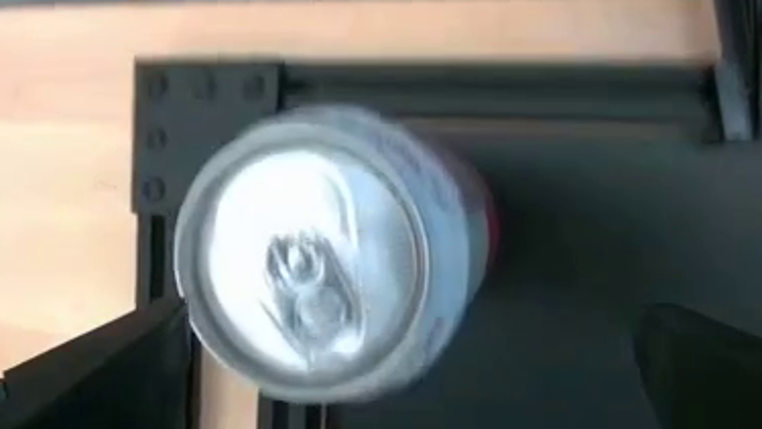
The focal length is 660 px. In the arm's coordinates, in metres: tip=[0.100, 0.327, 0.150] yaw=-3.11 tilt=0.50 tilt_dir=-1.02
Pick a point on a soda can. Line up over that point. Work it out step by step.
Soda can: at (336, 226)
Where the gripper would land: (433, 325)
Gap right in the picture ≈ -0.018 m
Gap up in the picture ≈ 0.020 m
Picture right, in the arm's axes = (cos(yaw), sin(yaw)) = (cos(-3.11), sin(-3.11)) = (-1.000, -0.032)
Picture up, in the arm's axes = (-sin(yaw), cos(yaw)) = (0.032, -1.000)
Move = gap right * picture right + gap up * picture up = -0.018 * (-1.000, -0.032) + 0.020 * (0.032, -1.000) = (0.019, -0.019) m
Target = tip + move = (0.100, 0.327) + (0.019, -0.019) = (0.119, 0.308) m
Length of the move = sqrt(0.019^2 + (-0.019)^2) = 0.027 m
Already lined up (within 0.02 m)? 0.027 >= 0.02, so no
